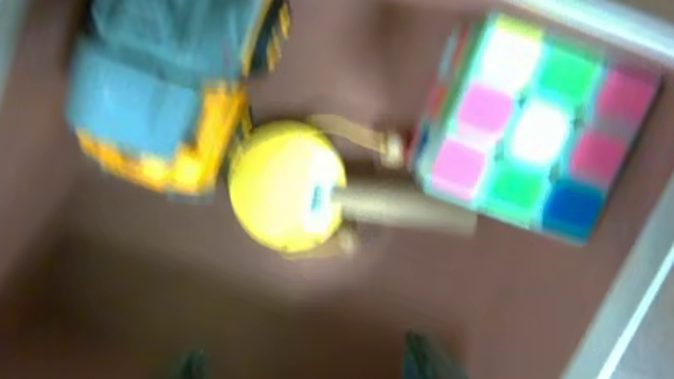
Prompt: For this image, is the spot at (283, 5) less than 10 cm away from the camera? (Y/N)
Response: N

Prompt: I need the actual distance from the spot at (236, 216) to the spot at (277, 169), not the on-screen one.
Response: 3.2 cm

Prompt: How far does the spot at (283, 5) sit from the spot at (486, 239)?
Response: 13.1 cm

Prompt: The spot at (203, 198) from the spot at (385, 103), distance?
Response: 9.0 cm

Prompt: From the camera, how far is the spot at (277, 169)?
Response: 22.1 cm

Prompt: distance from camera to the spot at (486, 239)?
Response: 23.9 cm

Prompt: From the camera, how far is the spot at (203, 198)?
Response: 23.3 cm

